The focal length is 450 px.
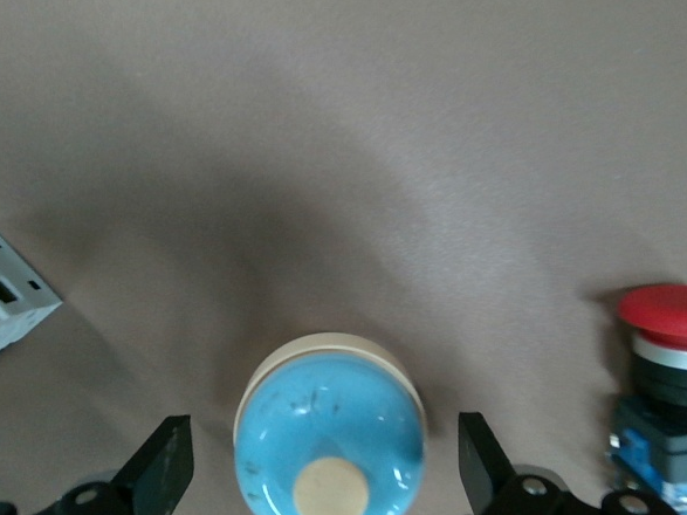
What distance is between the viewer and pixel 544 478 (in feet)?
0.340

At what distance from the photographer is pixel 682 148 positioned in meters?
0.149

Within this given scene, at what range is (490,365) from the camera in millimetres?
157

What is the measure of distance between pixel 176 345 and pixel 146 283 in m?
0.023

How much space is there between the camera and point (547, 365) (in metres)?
0.157

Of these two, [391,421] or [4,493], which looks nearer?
[391,421]

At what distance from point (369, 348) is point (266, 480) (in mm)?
50

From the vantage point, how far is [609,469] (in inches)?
6.38

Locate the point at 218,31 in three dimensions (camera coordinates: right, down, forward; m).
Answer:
(-0.039, -0.071, 0.142)

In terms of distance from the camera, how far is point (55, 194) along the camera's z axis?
0.148 m

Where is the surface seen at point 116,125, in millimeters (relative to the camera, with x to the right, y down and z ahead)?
(-72, -42, 145)

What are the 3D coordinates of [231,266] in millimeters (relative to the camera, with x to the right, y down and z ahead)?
(-37, 3, 152)

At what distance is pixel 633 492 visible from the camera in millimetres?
97

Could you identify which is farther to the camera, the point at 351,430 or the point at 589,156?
the point at 589,156

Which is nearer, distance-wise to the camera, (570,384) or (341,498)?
(341,498)

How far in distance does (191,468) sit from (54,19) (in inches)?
5.85

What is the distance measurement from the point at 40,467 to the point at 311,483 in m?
0.105

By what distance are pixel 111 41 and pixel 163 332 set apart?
0.095m

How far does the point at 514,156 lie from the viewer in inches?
5.85

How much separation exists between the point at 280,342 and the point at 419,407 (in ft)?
0.168

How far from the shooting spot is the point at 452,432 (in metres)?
0.160
